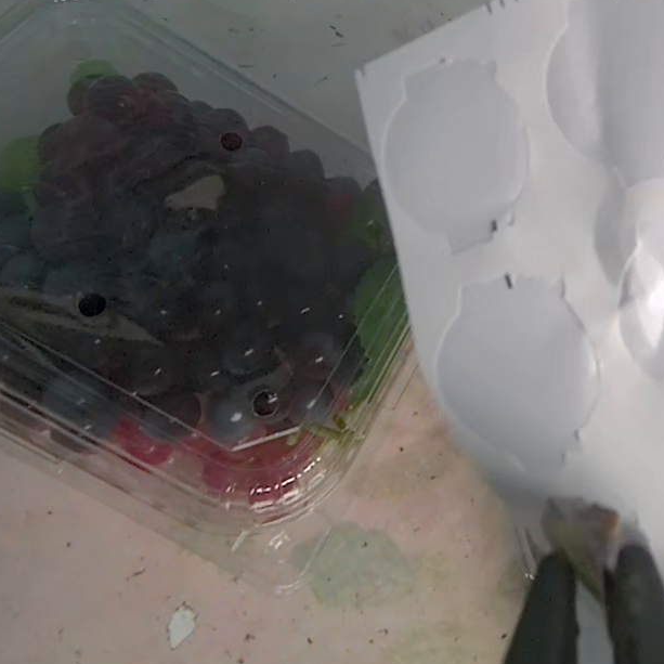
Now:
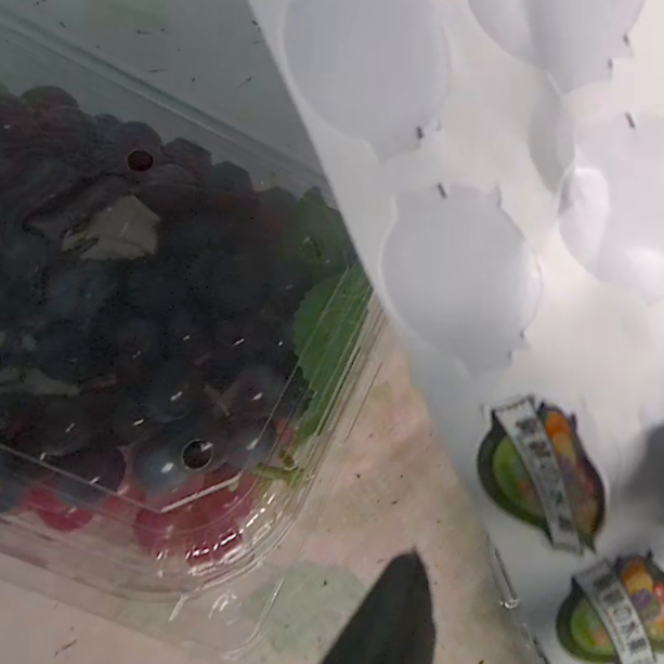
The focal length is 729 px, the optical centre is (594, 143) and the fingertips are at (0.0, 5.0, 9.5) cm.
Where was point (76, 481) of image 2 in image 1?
[161, 416]
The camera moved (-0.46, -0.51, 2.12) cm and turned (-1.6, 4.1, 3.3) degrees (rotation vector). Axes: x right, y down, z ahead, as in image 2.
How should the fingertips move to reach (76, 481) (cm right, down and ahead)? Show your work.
In image 1: (161, 416)
Lens distortion: small
With the camera's turn undone = (161, 416) rotated by (1.6, -4.1, -3.3) degrees = (109, 432)
Parallax in y = 432 - 481 = -49 px
Pixels from centre = 432 - 143 = 289 px
Depth = (focal length · move down - pixels from centre · move ahead) / parallax = (729 · (-0.51) - 289 · 2.12) / (-49) = (-371.79 - 612.68) / (-49) = -984.47 / (-49) = 20.1 cm
Right of the camera ≈ -14.3 cm
Down from the camera ≈ 8.6 cm
Offset = (right, down, depth) - fingertips = (-14.3, 8.6, 20.1) - (0.0, 5.0, 9.5) = (-14.3, 3.6, 10.6) cm
Would the fingertips close on that exact spot? no
